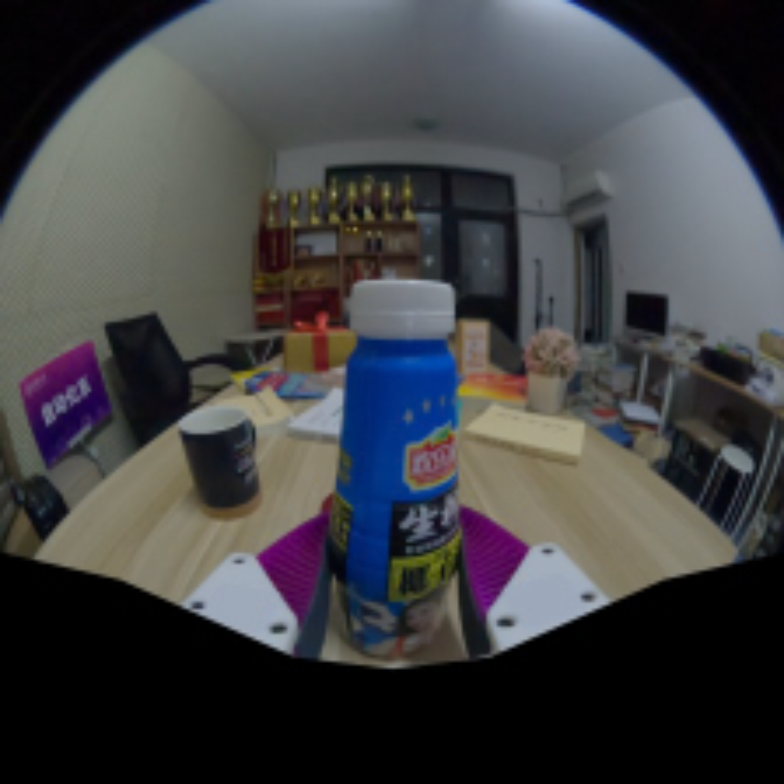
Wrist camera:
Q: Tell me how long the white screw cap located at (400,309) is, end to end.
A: Approx. 32 millimeters.
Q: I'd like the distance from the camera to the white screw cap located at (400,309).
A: Approx. 89 millimeters.
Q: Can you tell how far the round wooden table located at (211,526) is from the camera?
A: Approx. 248 millimeters.
